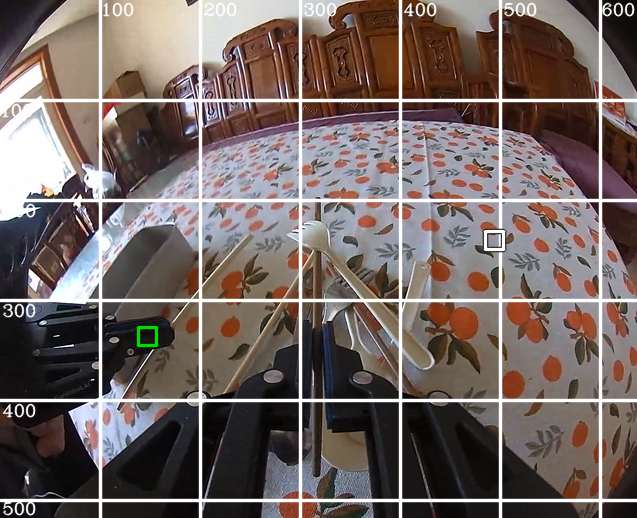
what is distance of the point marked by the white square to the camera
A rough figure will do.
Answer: 20 cm
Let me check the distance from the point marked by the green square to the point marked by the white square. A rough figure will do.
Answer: 31 cm
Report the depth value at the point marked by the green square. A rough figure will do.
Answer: 14 cm
